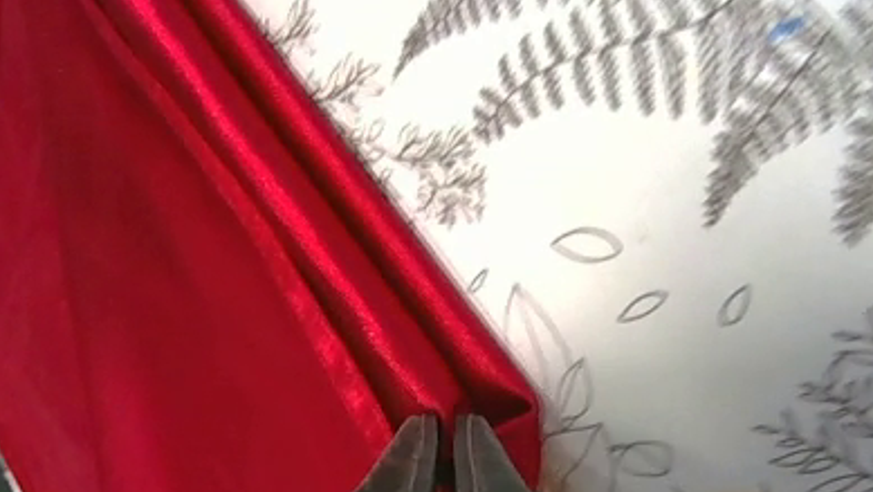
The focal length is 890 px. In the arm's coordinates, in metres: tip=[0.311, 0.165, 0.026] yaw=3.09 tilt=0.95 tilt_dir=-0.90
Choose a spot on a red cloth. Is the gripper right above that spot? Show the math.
Red cloth: at (191, 315)
Spot straight below the gripper: (498, 419)
Error right in the image ≈ -0.103 m
Error up in the image ≈ 0.004 m
Image right, in the arm's axes = (cos(yaw), sin(yaw)) = (cos(3.09), sin(3.09)) = (-0.999, 0.052)
Image up, in the arm's axes = (-sin(yaw), cos(yaw)) = (-0.052, -0.999)
Move = error right × image right + error up × image up = -0.103 × (-0.999, 0.052) + 0.004 × (-0.052, -0.999) = (0.103, -0.009) m
Goal = tip + move = (0.311, 0.165) + (0.103, -0.009) = (0.414, 0.156) m
Distance to move = √(0.103² + (-0.009)²) = 0.103 m
Lined up (within 0.02 m)? 0.103 ≥ 0.02, so no
